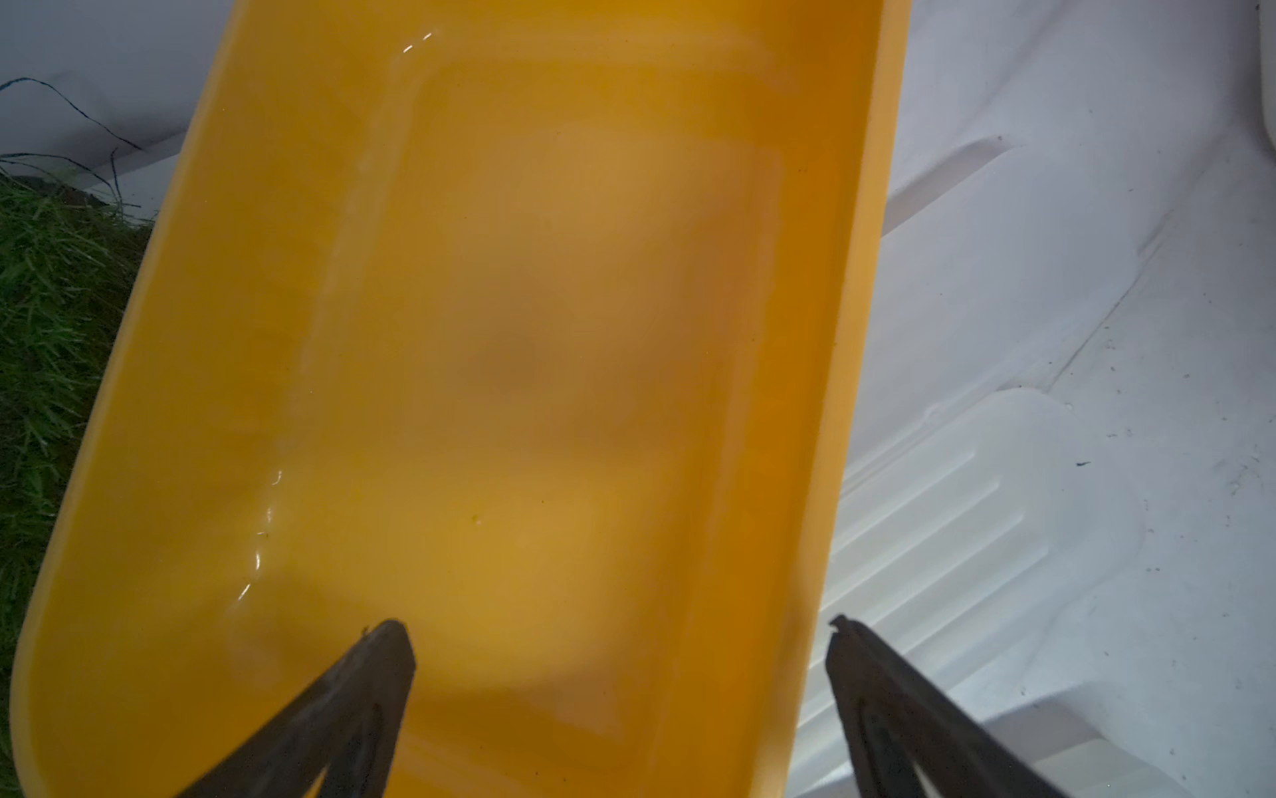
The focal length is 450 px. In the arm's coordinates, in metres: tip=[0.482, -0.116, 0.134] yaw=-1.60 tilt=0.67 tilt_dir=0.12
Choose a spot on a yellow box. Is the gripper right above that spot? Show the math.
Yellow box: at (157, 347)
Spot straight below the gripper: (653, 569)
Gap right in the picture ≈ -0.178 m
Gap up in the picture ≈ 0.078 m
Picture right, in the arm's axes = (cos(yaw), sin(yaw)) = (cos(-1.60), sin(-1.60)) = (-0.029, -1.000)
Picture up, in the arm's axes = (-sin(yaw), cos(yaw)) = (1.000, -0.029)
Move = gap right × picture right + gap up × picture up = -0.178 × (-0.029, -1.000) + 0.078 × (1.000, -0.029) = (0.083, 0.176) m
Goal = tip + move = (0.482, -0.116) + (0.083, 0.176) = (0.565, 0.060) m
Distance to move = √(0.083² + 0.176²) = 0.195 m
Lined up (within 0.02 m)? 0.195 ≥ 0.02, so no
